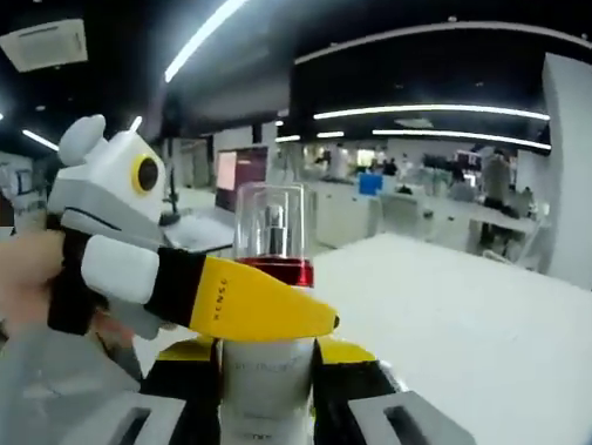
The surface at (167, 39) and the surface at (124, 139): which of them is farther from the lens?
the surface at (167, 39)

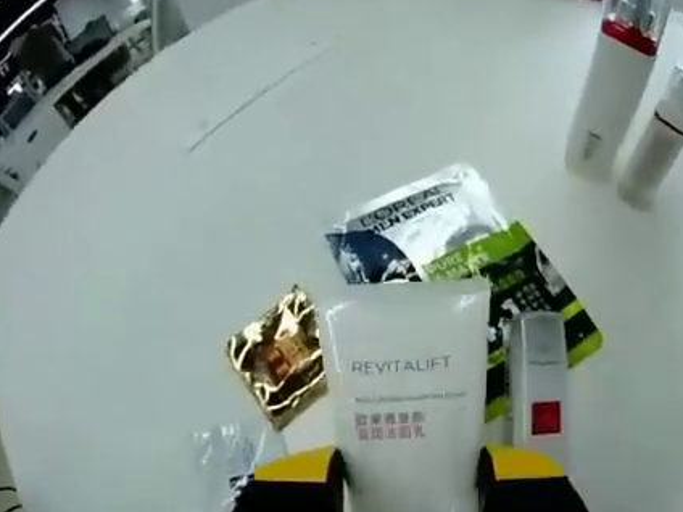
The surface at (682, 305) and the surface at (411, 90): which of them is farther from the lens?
the surface at (411, 90)

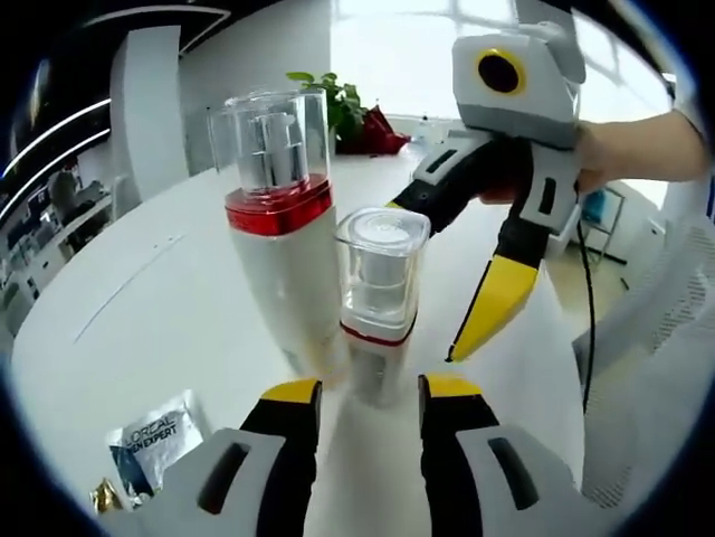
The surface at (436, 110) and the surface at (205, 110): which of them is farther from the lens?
the surface at (205, 110)

